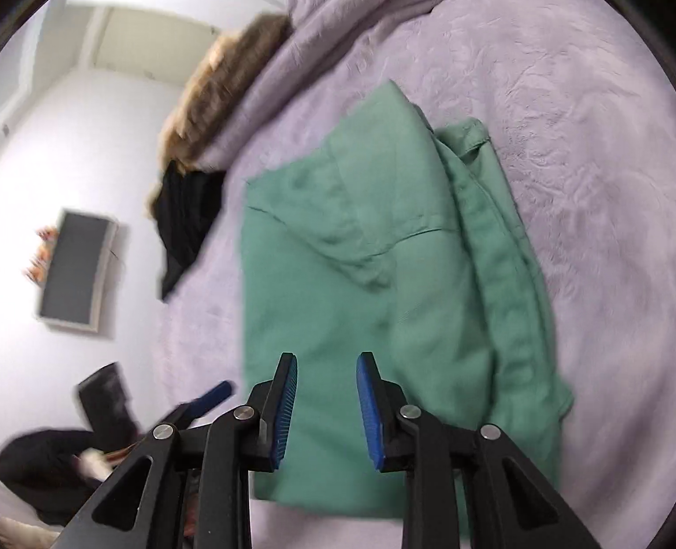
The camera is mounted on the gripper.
In this image, the depth of the surface at (196, 325) is roughly 0.414 meters.
The scene depth at the surface at (343, 237) is 0.174 meters.
The surface at (221, 440) lies at roughly 0.058 meters from the camera.
The distance from the camera to the surface at (318, 99) is 0.300 meters.
Relative to the camera, the surface at (406, 105) sits at a depth of 0.142 meters.
